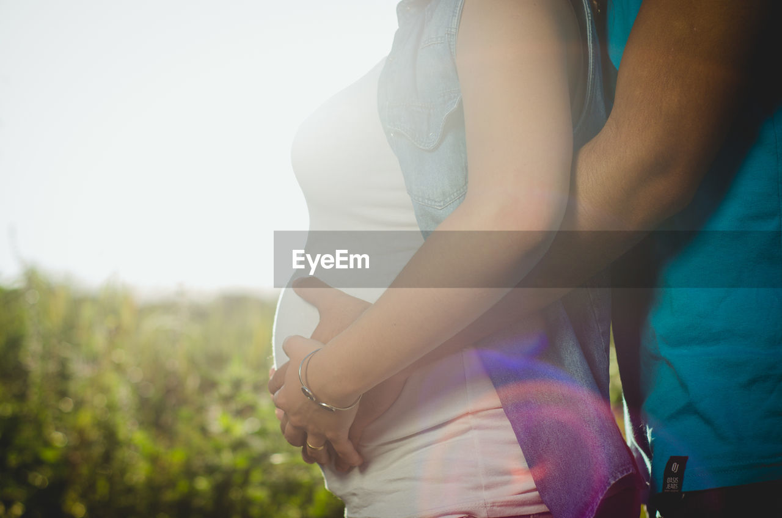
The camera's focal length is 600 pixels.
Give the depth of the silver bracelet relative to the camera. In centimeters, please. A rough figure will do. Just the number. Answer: 61
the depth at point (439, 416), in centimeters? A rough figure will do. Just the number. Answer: 61
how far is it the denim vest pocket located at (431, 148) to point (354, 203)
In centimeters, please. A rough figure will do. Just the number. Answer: 14
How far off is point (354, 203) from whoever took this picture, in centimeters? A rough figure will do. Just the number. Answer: 71
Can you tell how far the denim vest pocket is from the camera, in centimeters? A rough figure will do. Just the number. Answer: 60
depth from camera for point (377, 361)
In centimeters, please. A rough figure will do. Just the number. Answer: 57
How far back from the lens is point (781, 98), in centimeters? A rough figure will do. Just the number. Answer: 53
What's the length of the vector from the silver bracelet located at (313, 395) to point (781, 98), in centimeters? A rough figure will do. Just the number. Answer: 52
